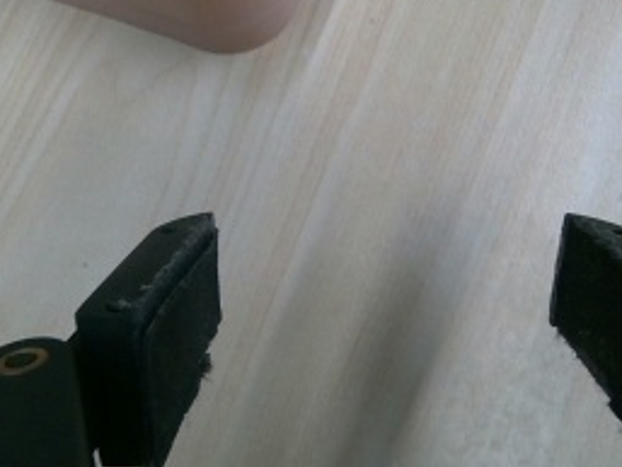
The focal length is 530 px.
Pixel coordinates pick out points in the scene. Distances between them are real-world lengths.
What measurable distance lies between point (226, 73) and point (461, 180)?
73mm

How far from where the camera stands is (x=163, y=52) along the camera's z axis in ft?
0.50

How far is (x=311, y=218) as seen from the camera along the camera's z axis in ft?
0.48

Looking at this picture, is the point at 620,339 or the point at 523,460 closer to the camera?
the point at 620,339

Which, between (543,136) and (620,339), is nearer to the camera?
(620,339)

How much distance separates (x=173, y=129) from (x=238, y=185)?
0.03 m

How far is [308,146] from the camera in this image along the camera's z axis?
147mm

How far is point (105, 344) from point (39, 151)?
0.338 ft

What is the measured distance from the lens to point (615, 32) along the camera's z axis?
0.15m

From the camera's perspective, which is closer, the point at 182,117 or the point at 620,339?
the point at 620,339

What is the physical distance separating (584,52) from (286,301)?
0.367 feet

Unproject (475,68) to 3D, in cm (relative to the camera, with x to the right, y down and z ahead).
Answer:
(4.8, -4.8, 14.7)

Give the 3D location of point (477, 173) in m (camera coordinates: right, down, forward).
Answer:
(0.047, -0.017, 0.144)

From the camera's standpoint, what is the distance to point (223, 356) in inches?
5.61

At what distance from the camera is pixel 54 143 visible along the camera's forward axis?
150mm

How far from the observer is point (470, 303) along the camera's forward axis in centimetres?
14.1

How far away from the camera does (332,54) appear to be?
14.9 cm

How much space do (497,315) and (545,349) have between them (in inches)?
0.62

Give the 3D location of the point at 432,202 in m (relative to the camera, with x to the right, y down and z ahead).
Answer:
(0.034, -0.009, 0.144)

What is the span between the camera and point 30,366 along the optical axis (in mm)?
66
